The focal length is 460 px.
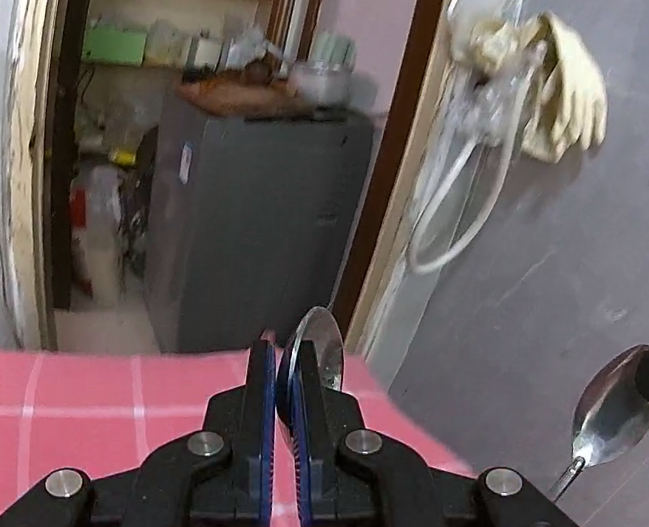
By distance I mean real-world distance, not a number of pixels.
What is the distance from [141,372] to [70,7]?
4.126ft

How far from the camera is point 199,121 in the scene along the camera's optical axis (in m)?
1.040

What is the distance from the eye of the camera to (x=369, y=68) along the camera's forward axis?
1310mm

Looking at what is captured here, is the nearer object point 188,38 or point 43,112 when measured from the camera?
point 43,112

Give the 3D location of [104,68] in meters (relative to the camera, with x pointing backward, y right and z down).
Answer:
(-1.552, -0.873, -0.782)

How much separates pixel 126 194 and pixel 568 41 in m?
1.527

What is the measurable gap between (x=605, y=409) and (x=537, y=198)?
668 millimetres

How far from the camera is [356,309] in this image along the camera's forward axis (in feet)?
3.448

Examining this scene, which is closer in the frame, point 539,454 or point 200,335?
point 539,454

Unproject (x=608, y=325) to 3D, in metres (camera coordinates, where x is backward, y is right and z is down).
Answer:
(-0.630, 0.462, 0.106)

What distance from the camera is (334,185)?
126.3 centimetres

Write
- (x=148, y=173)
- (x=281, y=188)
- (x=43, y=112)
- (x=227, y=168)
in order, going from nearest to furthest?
(x=43, y=112) → (x=227, y=168) → (x=281, y=188) → (x=148, y=173)

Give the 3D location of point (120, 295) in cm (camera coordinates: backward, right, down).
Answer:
(-170.6, -82.1, 13.7)

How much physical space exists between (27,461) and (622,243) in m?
0.804

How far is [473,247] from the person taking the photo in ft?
2.986

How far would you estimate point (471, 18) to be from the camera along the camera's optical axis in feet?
2.306

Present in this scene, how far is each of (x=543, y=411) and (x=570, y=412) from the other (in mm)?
60

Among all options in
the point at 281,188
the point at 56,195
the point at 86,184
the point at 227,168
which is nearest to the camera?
the point at 227,168

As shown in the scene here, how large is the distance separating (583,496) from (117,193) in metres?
1.630

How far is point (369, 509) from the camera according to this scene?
0.072 m

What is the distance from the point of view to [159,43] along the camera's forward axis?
5.354 ft

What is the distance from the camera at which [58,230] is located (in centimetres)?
135.6

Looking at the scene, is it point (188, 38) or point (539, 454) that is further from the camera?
point (188, 38)
